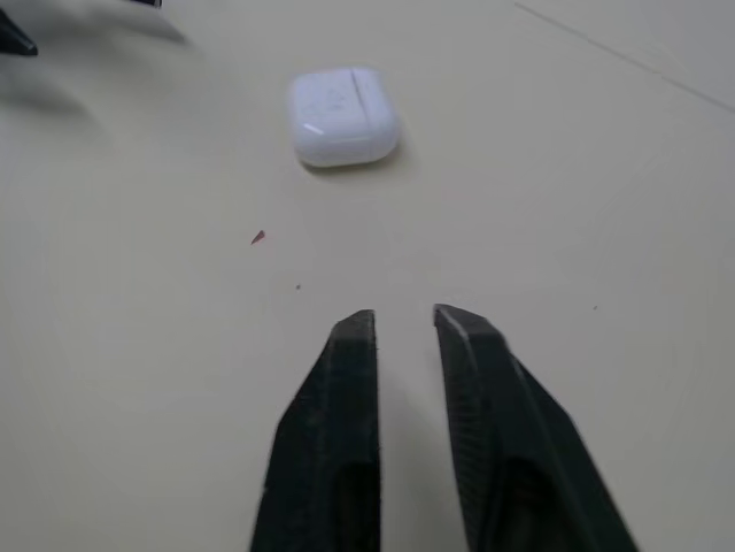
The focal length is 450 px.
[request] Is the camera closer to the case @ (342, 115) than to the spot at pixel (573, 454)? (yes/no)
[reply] No
